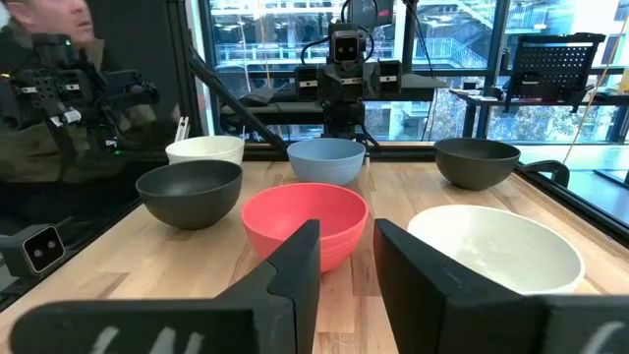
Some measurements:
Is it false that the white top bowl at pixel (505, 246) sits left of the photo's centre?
Yes.
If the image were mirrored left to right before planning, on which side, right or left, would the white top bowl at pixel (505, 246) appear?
Left.
